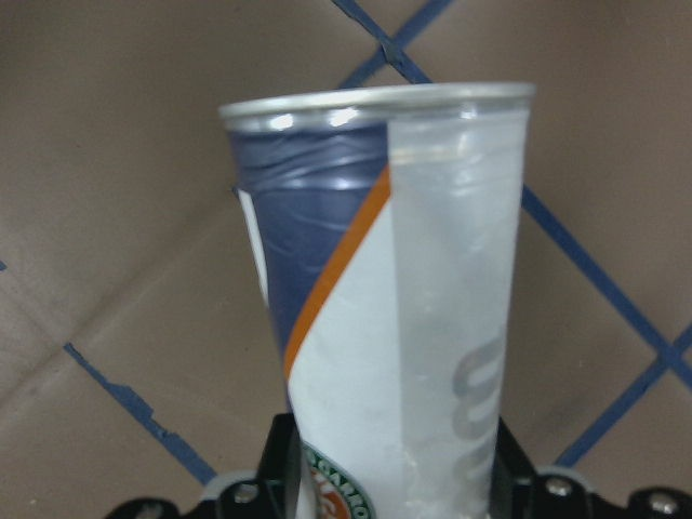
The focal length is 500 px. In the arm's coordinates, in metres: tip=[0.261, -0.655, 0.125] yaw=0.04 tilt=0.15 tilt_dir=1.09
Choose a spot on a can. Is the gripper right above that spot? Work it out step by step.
Can: pixel (381, 194)
Going straight down, the gripper lands at: (386, 444)
Offset right in the image: about -0.004 m
Offset up in the image: about 0.076 m
Image right, in the arm's axes = (cos(yaw), sin(yaw)) = (cos(0.04), sin(0.04)) = (0.999, 0.040)
Image up, in the arm's axes = (-sin(yaw), cos(yaw)) = (-0.040, 0.999)
Move = offset right * image right + offset up * image up = -0.004 * (0.999, 0.040) + 0.076 * (-0.040, 0.999) = (-0.007, 0.076) m
New position = tip + move = (0.261, -0.655) + (-0.007, 0.076) = (0.254, -0.579) m
Distance to move = sqrt((-0.007)^2 + 0.076^2) = 0.076 m
Lined up (within 0.02 m)? 0.076 >= 0.02, so no
